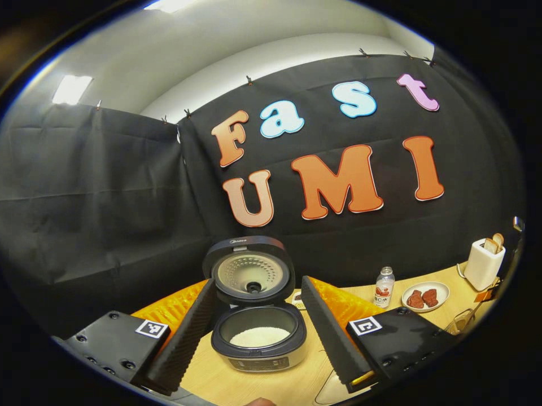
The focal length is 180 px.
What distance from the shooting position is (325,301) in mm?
104

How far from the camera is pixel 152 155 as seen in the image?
0.950m

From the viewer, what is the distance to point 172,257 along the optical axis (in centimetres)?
84.7

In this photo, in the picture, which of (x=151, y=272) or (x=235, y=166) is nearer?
(x=151, y=272)

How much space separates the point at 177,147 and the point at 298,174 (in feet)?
3.316

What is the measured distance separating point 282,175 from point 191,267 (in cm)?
79.6

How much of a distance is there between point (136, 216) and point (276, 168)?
775mm

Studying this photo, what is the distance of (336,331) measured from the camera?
0.066 metres

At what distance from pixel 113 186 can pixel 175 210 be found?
43.5cm

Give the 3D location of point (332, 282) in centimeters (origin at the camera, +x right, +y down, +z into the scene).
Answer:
(30.7, 43.9, 76.7)

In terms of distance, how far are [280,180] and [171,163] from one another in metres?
0.806

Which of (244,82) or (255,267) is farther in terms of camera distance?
(244,82)

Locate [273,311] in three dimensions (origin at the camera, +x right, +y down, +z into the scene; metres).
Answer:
(0.015, 0.364, 0.444)

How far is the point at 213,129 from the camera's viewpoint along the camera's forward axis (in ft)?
3.620

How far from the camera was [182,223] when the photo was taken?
101.5cm

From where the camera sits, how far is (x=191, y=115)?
4.032 feet

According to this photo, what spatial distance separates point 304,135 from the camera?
0.803 metres

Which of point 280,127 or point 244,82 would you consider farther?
point 244,82

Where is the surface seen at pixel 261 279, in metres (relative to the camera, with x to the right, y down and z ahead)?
(-0.022, 0.241, 0.454)

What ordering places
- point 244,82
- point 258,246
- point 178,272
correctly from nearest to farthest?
point 258,246
point 178,272
point 244,82

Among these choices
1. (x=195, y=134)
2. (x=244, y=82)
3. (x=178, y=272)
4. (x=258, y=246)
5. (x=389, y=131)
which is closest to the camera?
(x=258, y=246)

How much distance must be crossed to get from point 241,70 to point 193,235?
4.827 feet

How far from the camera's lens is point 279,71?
2.743 ft
